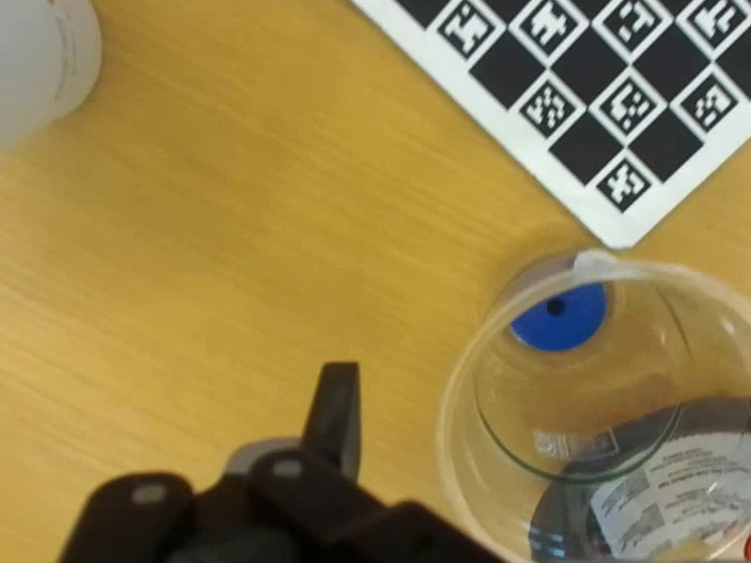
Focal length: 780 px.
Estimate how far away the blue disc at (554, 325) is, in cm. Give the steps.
Physical size ≈ 3.7 cm
Edges: (520, 341), (607, 303)
Size in pixels = √((607 − 520)² + (341 − 303)²) = 95 px
Depth = focal length × physical size / size in pixels = 780 × 3.7 / 95 = 30.4 cm
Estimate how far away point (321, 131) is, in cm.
28.6
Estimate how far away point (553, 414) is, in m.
0.309
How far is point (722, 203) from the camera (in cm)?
29.5
